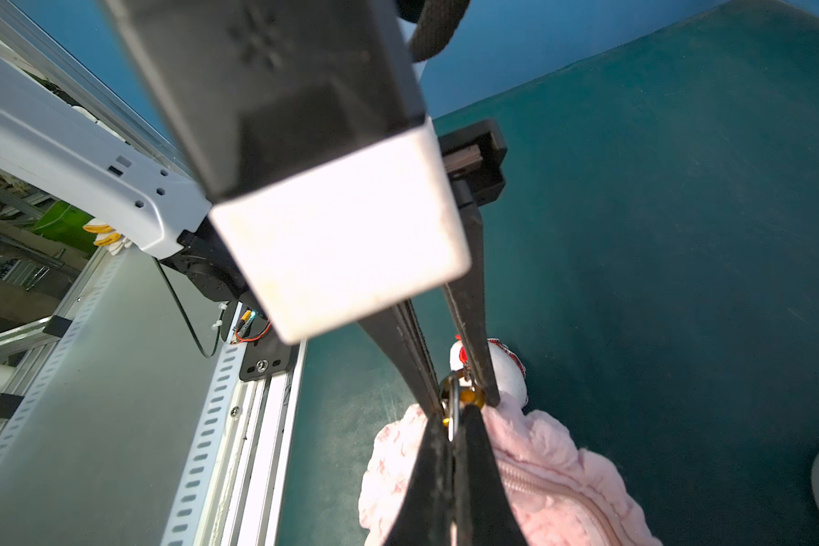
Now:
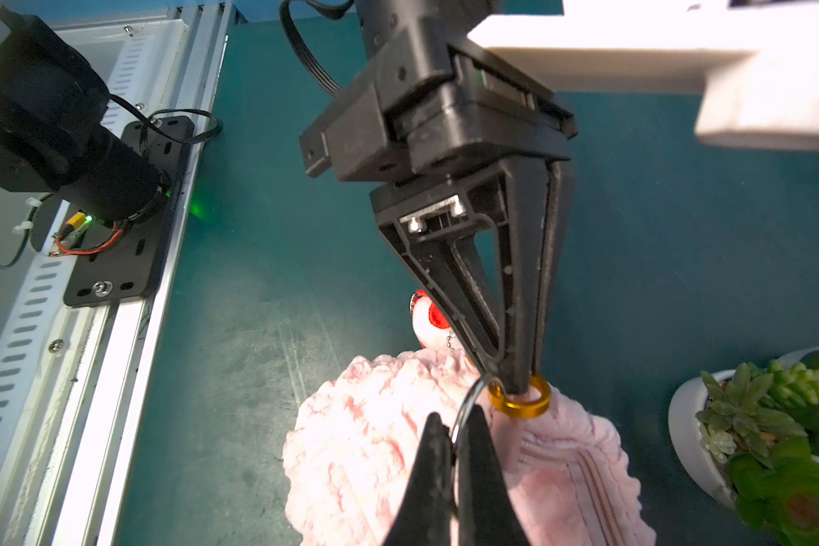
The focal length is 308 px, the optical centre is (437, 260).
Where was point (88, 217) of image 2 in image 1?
[252, 313]
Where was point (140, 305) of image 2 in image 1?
[284, 377]
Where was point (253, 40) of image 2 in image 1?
hidden
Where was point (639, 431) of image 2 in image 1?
[772, 503]
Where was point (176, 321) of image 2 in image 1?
[308, 390]
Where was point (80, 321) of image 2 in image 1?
[248, 392]
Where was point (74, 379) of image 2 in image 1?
[245, 437]
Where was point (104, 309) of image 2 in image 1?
[262, 382]
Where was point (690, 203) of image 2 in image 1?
[792, 231]
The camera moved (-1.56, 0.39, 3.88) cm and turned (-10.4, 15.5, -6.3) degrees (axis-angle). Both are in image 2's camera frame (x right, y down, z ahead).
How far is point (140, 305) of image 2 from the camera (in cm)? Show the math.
In image 1: (284, 377)
Lens distortion: small, but non-square pixels can throw off triangulation
Depth ~ 27.6 cm
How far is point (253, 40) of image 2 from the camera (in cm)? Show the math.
In image 1: hidden, so can't triangulate
Depth ~ 42.9 cm
